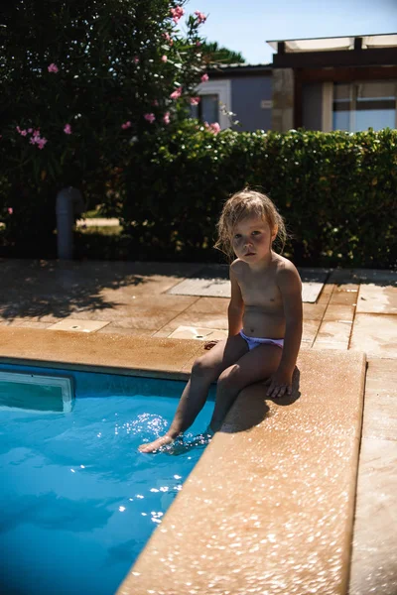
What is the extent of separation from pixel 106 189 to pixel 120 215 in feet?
1.86

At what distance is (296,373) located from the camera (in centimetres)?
340

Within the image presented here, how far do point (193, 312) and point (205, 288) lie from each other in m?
1.00

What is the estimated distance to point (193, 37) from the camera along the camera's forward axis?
7.88 meters

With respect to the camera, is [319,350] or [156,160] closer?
[319,350]

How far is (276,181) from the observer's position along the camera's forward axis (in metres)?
7.10

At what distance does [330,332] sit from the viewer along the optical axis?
4520 millimetres

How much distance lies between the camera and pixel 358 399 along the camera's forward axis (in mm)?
3051

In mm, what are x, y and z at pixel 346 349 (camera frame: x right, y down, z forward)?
(969, 340, 4094)

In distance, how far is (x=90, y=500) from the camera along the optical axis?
9.10ft

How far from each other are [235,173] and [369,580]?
5.89 metres

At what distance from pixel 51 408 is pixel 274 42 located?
28.4ft

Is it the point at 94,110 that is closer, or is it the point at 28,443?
the point at 28,443

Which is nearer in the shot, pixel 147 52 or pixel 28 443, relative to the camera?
pixel 28 443

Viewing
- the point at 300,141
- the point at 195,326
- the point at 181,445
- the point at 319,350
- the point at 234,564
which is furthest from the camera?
the point at 300,141

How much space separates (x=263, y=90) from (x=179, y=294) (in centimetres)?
941

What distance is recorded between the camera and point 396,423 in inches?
114

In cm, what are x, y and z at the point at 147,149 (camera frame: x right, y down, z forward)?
(-62, -179, 755)

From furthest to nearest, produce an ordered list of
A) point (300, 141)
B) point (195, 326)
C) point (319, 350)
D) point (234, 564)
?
point (300, 141), point (195, 326), point (319, 350), point (234, 564)

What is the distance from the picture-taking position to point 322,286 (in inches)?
242

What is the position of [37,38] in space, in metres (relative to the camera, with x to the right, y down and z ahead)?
(-1.88, -3.02, 7.29)

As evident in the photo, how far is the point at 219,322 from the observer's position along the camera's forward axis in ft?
16.0

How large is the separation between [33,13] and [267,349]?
5.69m
